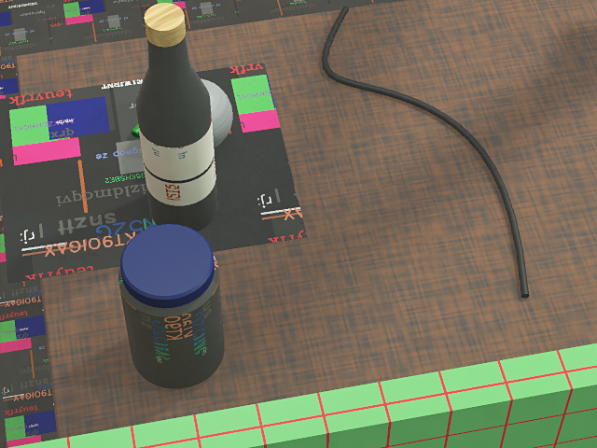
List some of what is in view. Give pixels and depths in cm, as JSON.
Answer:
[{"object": "jar", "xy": [172, 305], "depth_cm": 102.4}]

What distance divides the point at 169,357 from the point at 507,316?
0.29 meters

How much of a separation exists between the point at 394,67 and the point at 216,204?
0.24 m

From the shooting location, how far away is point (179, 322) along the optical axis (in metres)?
1.04

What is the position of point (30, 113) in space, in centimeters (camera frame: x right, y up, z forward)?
(-25.0, 10.3, 129.9)

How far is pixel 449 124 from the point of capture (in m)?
1.29

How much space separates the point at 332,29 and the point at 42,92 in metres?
0.29

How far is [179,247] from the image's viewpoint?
1.04 metres

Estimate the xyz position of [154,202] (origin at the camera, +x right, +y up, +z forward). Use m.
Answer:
(-0.123, 0.019, 1.193)

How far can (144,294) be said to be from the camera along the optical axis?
101.9cm

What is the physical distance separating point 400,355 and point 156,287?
229mm

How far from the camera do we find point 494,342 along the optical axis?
114.6 centimetres

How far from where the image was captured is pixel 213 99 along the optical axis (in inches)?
48.30

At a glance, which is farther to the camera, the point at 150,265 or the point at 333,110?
the point at 333,110

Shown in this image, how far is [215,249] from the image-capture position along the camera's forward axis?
120.2cm

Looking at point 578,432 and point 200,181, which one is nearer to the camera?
point 578,432

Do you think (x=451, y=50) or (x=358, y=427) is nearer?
(x=358, y=427)

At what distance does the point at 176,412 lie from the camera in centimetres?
110.5
